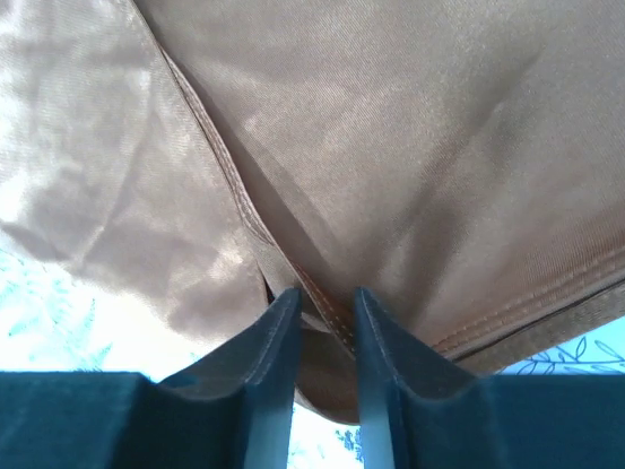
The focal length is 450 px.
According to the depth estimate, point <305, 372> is 16.6 centimeters from the camera.
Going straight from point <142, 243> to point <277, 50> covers 10.4 centimeters.
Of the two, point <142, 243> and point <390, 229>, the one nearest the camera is point <390, 229>.
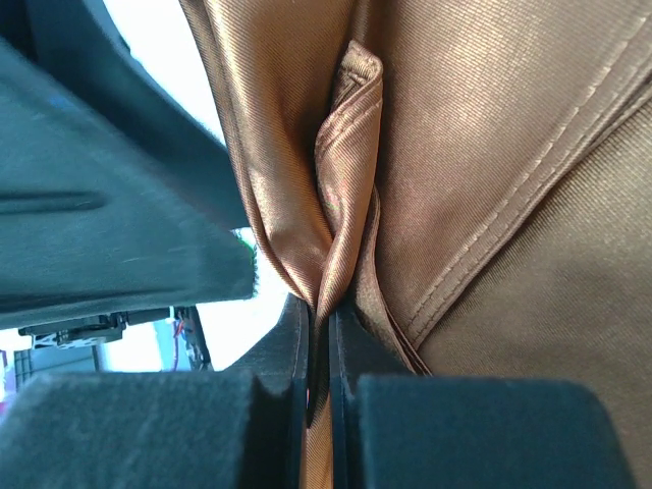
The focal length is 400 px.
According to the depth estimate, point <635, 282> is 6.9 centimeters from the camera.
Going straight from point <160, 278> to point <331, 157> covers 5.3 centimeters.
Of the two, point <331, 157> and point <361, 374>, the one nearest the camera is point <361, 374>.
